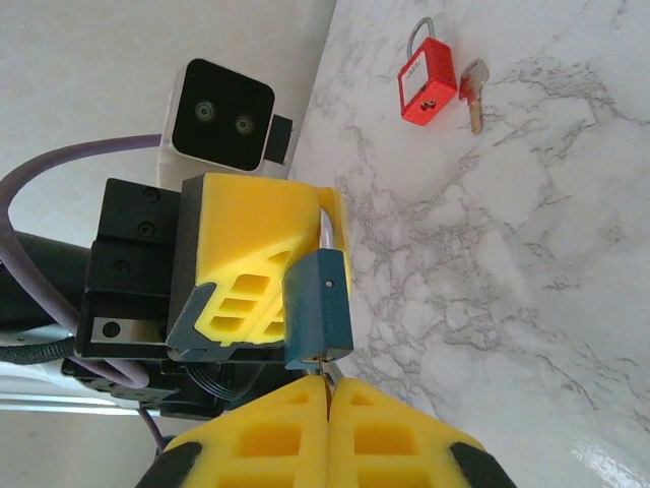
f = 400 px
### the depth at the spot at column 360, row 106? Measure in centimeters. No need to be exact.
42 centimeters

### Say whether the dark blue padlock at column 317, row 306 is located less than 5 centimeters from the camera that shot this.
No

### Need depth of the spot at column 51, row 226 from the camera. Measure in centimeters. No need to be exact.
60 centimeters

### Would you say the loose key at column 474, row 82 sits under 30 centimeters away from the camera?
Yes

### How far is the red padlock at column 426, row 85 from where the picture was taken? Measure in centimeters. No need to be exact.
27 centimeters

